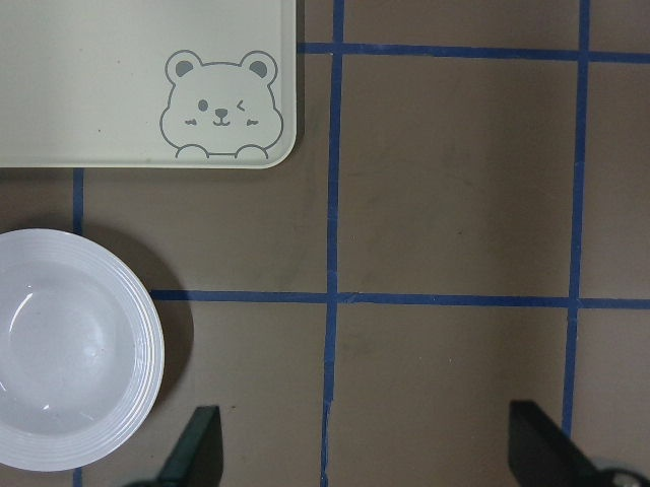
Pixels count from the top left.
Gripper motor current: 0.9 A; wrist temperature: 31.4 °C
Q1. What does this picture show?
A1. It shows a robot gripper's view down onto a taped-off tabletop with a dish and a bear-decorated tray on it.

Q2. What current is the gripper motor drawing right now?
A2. 0.9 A

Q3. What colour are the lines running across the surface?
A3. Dark blue

Q4. Should the hand be moved left or right to match up with the white round plate at [72, 349]?
A4. Horizontally, the white round plate at [72, 349] is offset from the gripper to the left.

Q5. Approach-axis distance from fingertips to the white round plate at [72, 349], please.
A5. The along-axis distance from the fingertips to the white round plate at [72, 349] works out to 0.280 m.

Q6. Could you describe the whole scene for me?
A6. A brown surface is divided into a grid by strips of blue tape. A white round dish sits at the left, and part of a cream tray with a winking bear drawing is in the upper left corner. Two dark gripper fingers poke in from the bottom edge.

